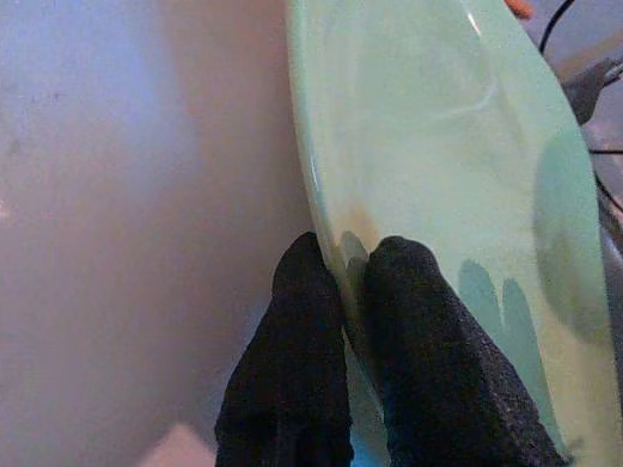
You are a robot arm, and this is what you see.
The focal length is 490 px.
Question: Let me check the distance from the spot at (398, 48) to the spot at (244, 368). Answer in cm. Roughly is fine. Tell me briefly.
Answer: About 12 cm, straight-line.

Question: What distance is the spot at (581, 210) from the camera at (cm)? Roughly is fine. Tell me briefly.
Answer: Looks like 22 cm.

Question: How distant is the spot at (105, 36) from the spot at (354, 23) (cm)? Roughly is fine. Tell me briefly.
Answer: Best guess: 6 cm.

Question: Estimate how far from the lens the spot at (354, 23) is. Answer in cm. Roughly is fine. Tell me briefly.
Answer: Roughly 13 cm from the viewpoint.

